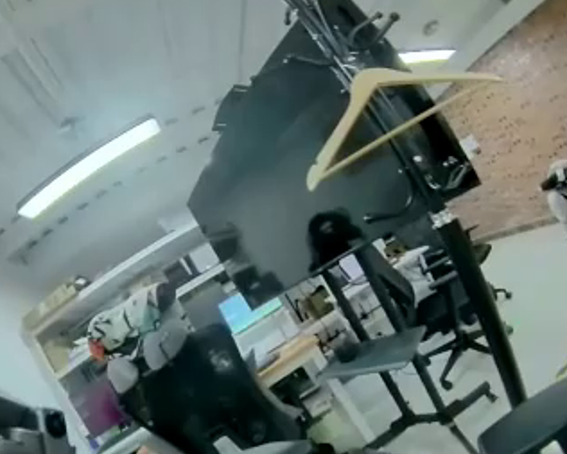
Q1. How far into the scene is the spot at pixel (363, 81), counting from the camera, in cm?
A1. 49 centimetres

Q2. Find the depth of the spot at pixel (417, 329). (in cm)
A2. 89 centimetres

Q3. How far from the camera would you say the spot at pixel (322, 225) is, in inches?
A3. 37 inches

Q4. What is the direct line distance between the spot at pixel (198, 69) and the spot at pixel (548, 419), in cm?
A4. 284 centimetres

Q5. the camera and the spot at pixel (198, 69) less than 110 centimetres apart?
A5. Nope

